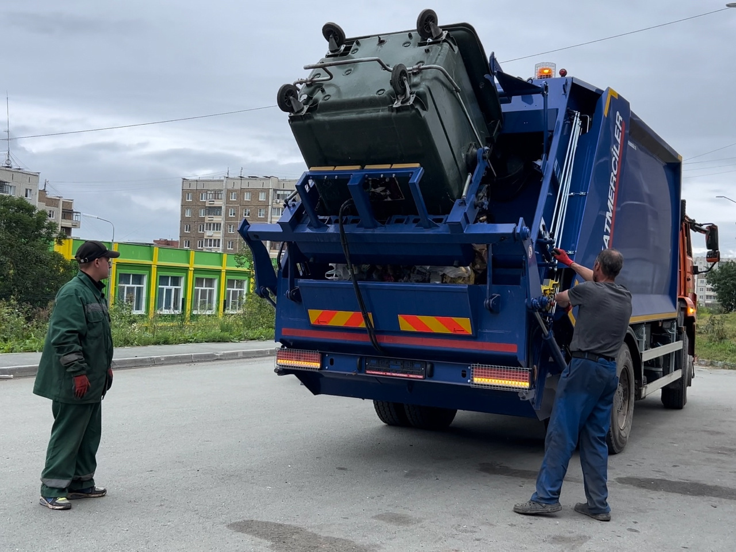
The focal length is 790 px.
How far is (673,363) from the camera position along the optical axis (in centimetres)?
938

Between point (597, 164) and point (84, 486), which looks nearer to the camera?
point (84, 486)

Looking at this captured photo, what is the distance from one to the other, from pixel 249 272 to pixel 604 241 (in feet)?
53.0

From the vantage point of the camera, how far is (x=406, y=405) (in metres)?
7.71

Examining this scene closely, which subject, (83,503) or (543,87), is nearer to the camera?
(83,503)

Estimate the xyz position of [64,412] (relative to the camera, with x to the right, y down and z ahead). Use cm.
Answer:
(-189, 85, 496)

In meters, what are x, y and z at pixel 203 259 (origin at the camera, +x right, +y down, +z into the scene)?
(-11.97, -1.23, 57.75)

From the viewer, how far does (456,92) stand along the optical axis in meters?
5.70

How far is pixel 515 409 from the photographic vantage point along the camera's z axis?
19.5 feet

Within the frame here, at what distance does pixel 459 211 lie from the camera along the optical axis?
541cm

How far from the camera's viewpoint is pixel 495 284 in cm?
551

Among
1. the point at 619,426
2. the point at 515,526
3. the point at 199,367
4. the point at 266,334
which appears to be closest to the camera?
the point at 515,526

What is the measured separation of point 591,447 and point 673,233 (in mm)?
5368

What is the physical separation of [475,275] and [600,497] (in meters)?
1.71

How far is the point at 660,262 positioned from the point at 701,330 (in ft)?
51.9

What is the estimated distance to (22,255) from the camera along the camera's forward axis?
39.0m

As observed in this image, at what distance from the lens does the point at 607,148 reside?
6543 millimetres

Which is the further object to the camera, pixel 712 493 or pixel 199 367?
pixel 199 367

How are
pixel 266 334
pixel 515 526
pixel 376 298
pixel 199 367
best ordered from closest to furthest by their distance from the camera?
1. pixel 515 526
2. pixel 376 298
3. pixel 199 367
4. pixel 266 334

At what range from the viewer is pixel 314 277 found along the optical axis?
255 inches

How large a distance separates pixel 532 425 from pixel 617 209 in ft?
8.89

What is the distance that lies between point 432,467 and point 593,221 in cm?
234

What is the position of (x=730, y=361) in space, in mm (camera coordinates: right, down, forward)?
(8025, 1903, 17594)
